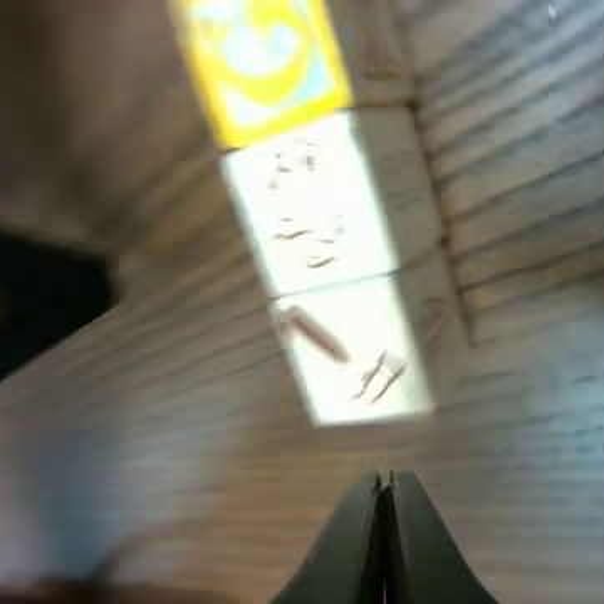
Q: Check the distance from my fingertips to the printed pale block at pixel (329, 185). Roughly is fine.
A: Approx. 0.06 metres
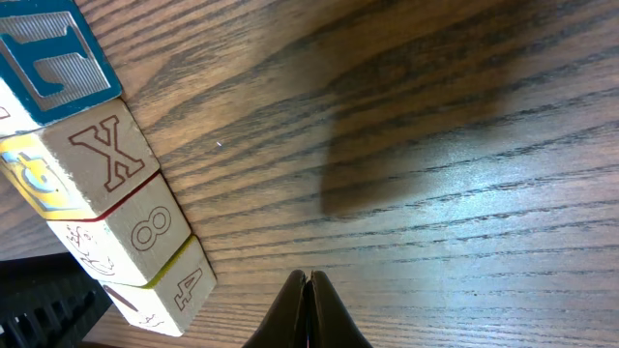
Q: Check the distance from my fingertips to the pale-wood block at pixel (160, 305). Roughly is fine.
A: Approx. 0.06 metres
